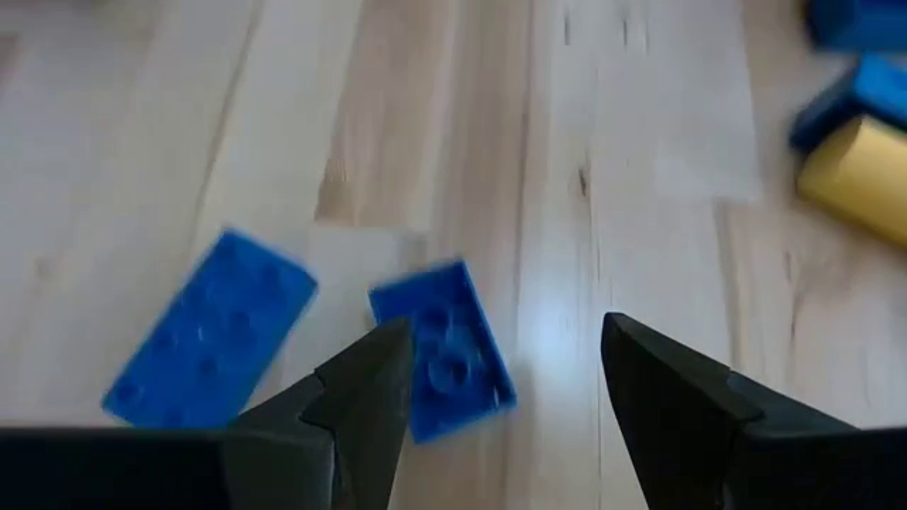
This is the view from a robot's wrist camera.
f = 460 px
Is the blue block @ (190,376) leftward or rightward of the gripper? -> left
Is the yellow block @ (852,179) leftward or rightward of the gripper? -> right
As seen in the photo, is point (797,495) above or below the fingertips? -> below
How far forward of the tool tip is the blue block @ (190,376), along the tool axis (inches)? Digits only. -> 0.7
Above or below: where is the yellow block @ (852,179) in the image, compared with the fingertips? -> above
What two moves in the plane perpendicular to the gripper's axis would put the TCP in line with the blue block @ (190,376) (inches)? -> left by 3.5, down by 0.9
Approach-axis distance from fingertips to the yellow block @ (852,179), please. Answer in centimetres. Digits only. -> 6.6
